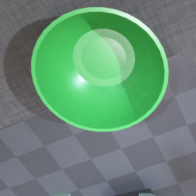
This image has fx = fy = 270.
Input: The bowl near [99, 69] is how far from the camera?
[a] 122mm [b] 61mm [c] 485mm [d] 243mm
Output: d
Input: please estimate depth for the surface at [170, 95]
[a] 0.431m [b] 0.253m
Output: b
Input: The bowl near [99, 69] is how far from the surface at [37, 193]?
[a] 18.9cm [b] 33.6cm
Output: a
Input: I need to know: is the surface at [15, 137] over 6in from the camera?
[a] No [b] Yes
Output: b
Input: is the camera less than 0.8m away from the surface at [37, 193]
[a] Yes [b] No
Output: a
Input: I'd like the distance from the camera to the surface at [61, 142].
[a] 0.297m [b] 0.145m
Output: a
